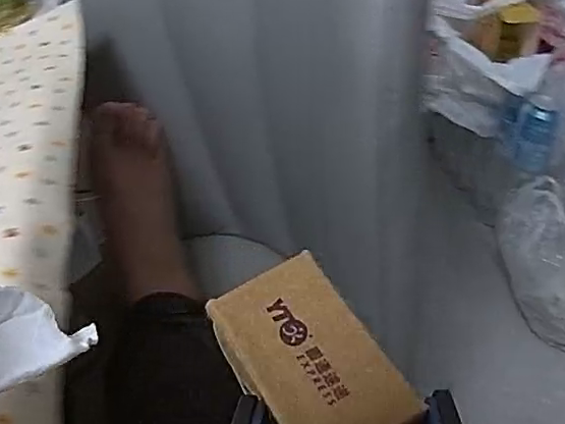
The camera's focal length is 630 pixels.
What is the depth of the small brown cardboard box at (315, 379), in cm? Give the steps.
Actual size ≈ 2.5 cm
Edges: (268, 409), (376, 342)
Apparent size = √((376 - 268)² + (409 - 342)²) = 127 px
Distance = focal length × actual size / apparent size = 630 × 2.5 / 127 = 12.4 cm
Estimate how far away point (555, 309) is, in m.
0.927
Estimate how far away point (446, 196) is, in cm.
128.5
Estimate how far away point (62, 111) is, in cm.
41.9
